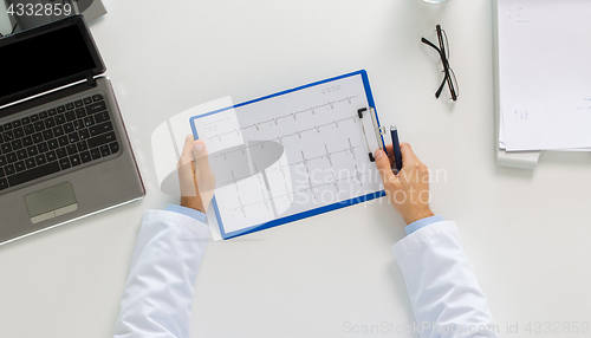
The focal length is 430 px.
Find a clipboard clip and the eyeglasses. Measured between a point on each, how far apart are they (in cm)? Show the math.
Clipboard clip: pixel (376, 130), depth ≈ 74.5 cm
Eyeglasses: pixel (446, 64), depth ≈ 74.8 cm
Difference across the image ≈ 16.7 cm
Depth difference = 74.8 - 74.5 = 0.3 cm
Total distance = sqrt(difference across the image^2 + depth difference^2) = sqrt(16.7^2 + 0.3^2) = 16.7 cm
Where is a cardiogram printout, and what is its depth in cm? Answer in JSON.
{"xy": [292, 154], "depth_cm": 75.2}
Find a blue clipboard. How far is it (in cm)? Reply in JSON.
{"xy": [317, 209], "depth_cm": 74.8}
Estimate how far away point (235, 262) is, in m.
0.749
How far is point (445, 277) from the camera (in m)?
0.707
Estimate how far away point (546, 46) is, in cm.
73.3
